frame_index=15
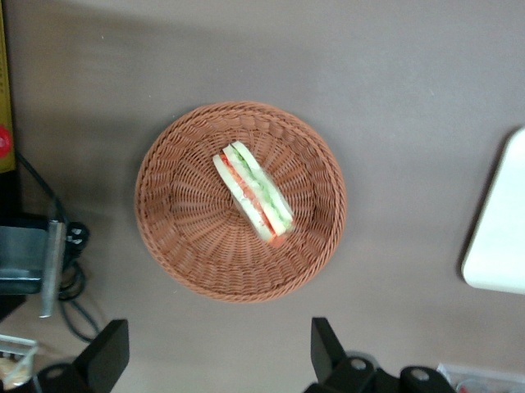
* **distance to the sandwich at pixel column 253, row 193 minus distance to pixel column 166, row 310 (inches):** -6.3
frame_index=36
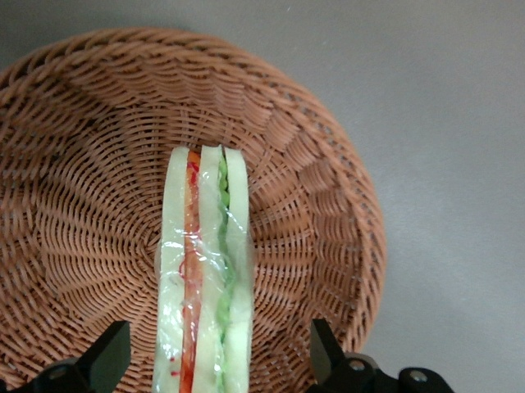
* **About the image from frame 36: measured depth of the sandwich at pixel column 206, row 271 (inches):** 6.4
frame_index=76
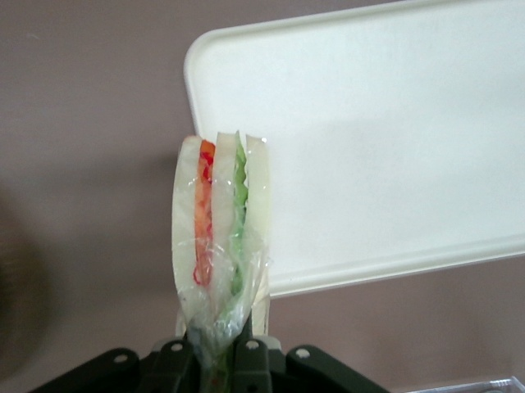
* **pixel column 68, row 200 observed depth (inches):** 12.5
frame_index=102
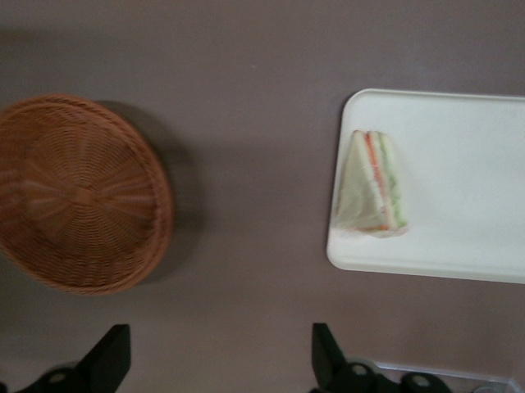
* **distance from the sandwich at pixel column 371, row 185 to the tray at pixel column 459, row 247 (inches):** 7.5
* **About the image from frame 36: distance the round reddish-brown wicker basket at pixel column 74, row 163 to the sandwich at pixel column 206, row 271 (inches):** 5.5
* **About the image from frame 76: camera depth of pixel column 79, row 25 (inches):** 10.8
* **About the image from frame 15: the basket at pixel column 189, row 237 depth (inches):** 19.5
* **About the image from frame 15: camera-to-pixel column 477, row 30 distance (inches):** 16.8
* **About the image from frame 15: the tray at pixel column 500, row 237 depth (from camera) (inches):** 20.1
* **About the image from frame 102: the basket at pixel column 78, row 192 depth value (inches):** 19.0
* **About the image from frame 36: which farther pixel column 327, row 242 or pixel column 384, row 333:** pixel column 384, row 333
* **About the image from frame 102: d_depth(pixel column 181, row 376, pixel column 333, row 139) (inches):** 5.2
